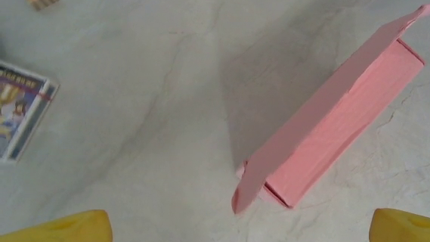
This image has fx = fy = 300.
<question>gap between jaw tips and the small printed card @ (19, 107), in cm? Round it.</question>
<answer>Approx. 29cm.</answer>
